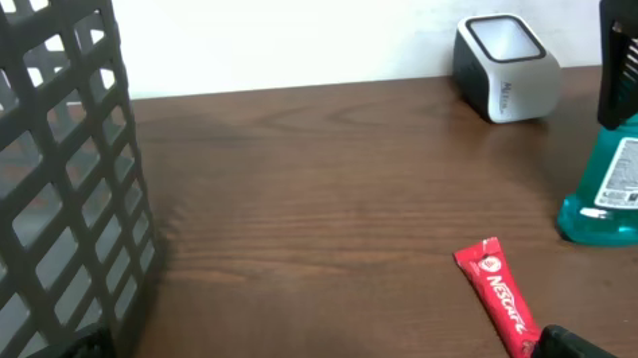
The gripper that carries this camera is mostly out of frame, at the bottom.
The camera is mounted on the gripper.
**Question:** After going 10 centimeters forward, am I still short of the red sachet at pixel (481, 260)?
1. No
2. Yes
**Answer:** 2.

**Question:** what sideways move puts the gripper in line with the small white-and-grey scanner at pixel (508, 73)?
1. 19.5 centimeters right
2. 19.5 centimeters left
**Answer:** 1.

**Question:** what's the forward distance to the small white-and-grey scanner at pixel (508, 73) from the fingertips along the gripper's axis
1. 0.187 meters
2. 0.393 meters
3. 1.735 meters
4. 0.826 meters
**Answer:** 2.

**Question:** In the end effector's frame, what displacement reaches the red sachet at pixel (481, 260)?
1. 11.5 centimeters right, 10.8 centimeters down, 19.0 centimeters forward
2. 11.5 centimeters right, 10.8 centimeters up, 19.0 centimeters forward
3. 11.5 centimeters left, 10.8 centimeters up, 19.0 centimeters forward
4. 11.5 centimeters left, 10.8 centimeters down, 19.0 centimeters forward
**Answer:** 1.

